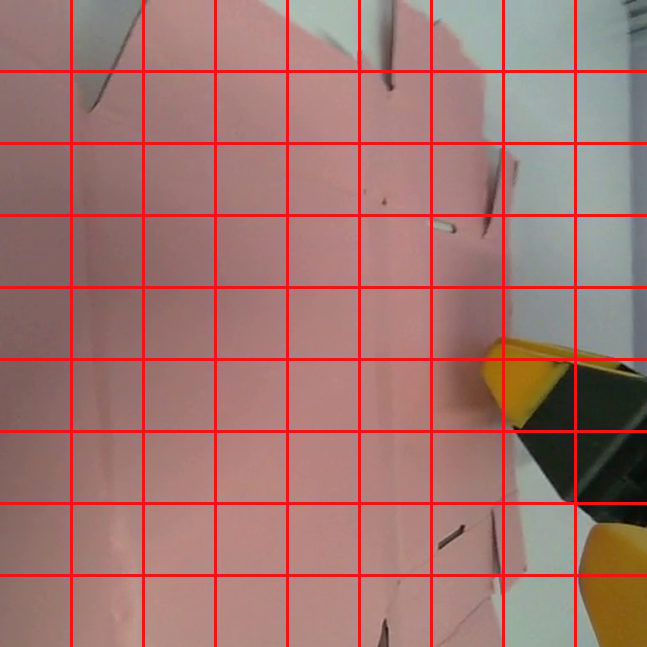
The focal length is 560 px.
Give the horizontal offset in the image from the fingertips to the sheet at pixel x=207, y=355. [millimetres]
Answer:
left: 29 millimeters
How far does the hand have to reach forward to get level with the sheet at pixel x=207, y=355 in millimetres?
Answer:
around 67 millimeters
